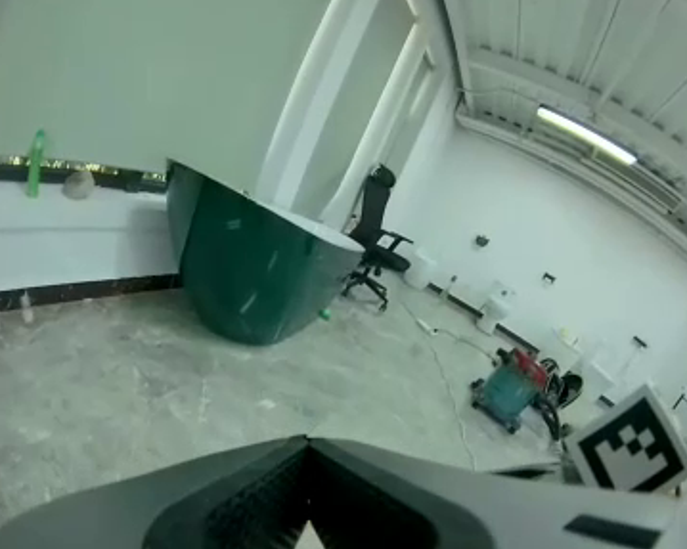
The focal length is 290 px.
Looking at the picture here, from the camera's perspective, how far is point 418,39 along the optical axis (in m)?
2.29

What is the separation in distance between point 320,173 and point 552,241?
11.339ft

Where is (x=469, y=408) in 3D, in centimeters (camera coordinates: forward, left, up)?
(163.0, -79.6, -80.9)

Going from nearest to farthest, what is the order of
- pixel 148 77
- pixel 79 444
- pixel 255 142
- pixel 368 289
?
pixel 79 444 < pixel 148 77 < pixel 255 142 < pixel 368 289

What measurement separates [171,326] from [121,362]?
1.048 ft

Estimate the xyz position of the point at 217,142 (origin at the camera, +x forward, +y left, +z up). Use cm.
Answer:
(139.1, 65.7, 72.1)

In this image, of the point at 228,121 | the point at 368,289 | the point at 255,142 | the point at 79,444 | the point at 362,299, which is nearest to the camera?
the point at 79,444

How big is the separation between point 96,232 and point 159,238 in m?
0.30

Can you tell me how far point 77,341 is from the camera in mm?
766

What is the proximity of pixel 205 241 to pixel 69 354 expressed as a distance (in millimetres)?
630

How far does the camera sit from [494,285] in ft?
12.52

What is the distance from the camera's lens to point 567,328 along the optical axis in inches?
143.52

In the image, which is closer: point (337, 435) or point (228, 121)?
point (337, 435)

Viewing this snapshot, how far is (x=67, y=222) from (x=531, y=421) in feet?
9.46

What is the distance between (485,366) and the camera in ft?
7.98

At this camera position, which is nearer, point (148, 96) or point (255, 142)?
point (148, 96)

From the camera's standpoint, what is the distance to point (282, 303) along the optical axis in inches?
44.96

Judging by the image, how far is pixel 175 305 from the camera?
126.2 centimetres

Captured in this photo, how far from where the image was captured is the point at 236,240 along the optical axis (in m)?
0.90

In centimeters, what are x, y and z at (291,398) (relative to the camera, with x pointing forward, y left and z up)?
(106.9, 19.8, -49.5)

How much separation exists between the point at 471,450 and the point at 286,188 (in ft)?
6.00

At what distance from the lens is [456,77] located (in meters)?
3.24

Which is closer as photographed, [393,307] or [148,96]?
[148,96]
